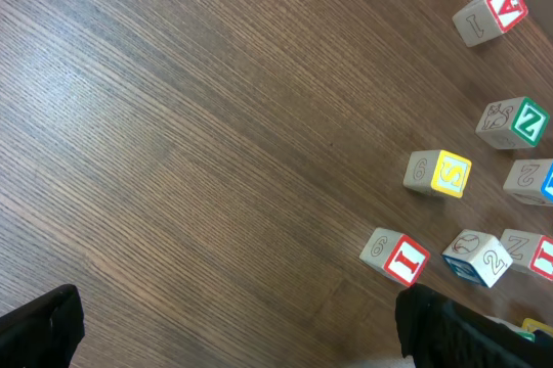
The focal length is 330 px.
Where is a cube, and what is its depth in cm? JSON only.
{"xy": [477, 259], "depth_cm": 25.2}
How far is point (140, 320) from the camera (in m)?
0.227
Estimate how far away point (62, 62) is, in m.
0.212
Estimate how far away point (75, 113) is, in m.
0.214
